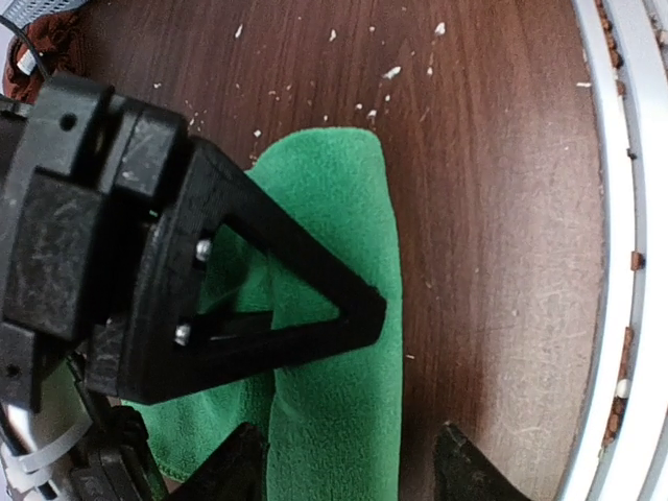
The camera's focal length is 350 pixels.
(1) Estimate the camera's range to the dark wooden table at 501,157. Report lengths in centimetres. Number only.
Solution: 12.4
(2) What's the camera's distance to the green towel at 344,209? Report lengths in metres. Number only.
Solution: 0.122
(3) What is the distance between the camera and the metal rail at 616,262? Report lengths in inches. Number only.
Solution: 4.2
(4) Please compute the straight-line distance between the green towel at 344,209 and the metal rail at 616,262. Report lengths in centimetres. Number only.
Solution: 10.7
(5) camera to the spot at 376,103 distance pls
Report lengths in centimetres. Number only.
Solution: 14.2
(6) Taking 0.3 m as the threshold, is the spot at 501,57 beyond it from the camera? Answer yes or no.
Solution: no
